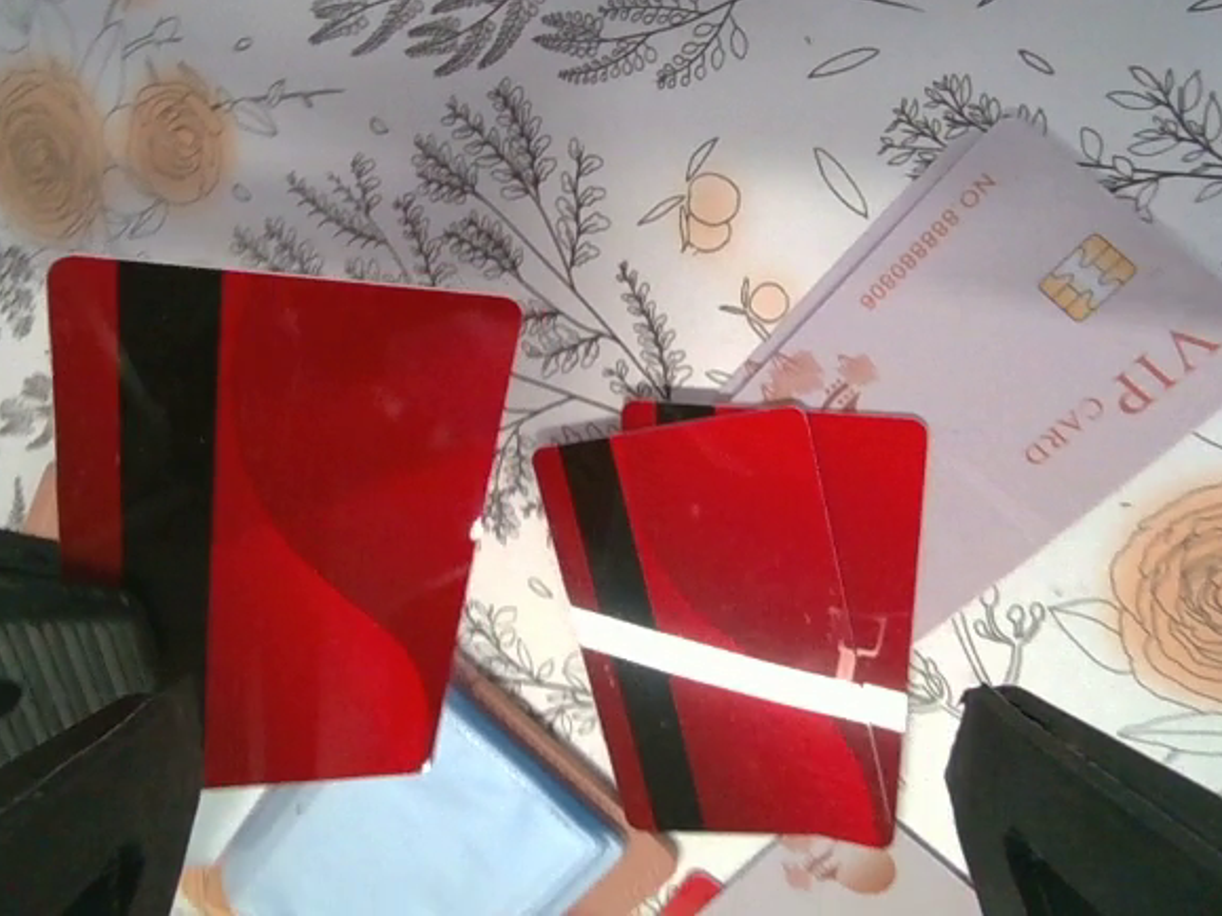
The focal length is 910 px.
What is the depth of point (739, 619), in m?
0.172
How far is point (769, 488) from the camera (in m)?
0.163
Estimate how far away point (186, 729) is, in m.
0.096
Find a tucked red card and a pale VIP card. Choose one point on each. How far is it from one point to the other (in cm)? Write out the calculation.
Tucked red card: pixel (686, 505), depth ≈ 17.0 cm
Pale VIP card: pixel (1016, 315), depth ≈ 14.3 cm
Difference in the image plane ≈ 5.9 cm
Depth difference = 17.0 − 14.3 = 2.7 cm
Distance = √(difference in the image plane² + depth difference²) = √(5.9² + 2.7²) = 6.5 cm
